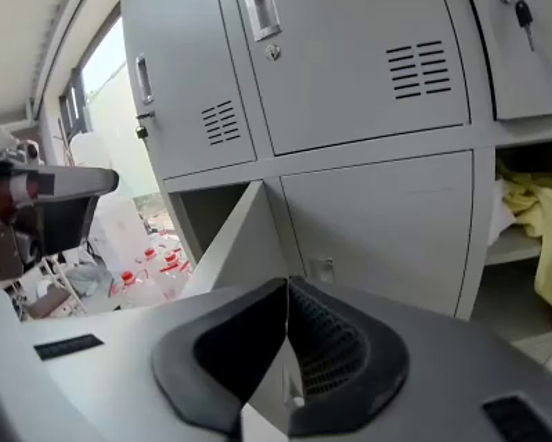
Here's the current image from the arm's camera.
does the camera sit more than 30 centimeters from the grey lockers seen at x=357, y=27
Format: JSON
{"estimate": false}

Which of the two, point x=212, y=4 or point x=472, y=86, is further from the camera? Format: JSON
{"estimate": "point x=212, y=4"}

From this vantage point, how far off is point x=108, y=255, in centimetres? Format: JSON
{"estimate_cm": 123.8}

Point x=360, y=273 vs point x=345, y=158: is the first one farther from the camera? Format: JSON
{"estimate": true}

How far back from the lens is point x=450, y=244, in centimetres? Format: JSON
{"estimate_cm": 24.2}

